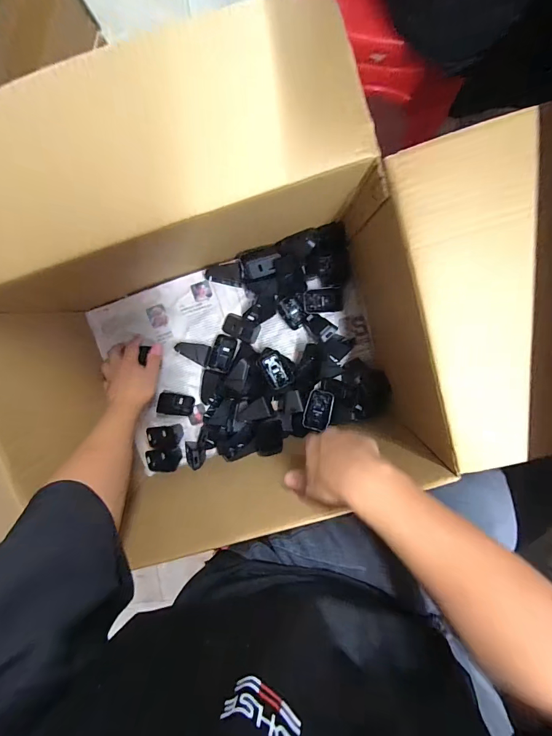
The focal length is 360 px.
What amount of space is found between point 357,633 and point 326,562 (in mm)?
99

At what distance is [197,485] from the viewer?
0.636 metres

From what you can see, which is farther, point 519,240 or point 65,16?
point 65,16

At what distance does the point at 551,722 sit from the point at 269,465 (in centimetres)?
43.1

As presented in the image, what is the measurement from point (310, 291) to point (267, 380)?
179mm

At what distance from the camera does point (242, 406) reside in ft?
2.252

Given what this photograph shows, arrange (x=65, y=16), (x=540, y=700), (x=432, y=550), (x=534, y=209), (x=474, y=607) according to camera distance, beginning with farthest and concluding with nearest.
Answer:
1. (x=65, y=16)
2. (x=534, y=209)
3. (x=432, y=550)
4. (x=474, y=607)
5. (x=540, y=700)

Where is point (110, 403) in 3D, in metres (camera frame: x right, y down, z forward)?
(-0.259, 0.055, 0.562)

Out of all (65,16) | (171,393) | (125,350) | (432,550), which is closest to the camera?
(432,550)

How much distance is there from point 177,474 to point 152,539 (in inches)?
8.65

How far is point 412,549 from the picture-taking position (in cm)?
31.5

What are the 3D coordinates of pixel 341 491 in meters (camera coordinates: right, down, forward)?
(0.067, 0.127, 0.367)

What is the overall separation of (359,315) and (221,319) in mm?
265

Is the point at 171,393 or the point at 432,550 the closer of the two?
the point at 432,550

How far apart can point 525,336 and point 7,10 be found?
640 millimetres

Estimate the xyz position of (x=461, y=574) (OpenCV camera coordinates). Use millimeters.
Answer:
(148, 164, 285)

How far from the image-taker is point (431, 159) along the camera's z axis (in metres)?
0.355

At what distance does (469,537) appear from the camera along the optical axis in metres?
0.303

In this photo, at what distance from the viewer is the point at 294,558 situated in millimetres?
425

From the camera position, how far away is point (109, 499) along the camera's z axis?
16.50 inches

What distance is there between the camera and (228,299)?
0.690 meters

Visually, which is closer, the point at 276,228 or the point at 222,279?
the point at 276,228

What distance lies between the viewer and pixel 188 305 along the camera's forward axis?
0.691 m
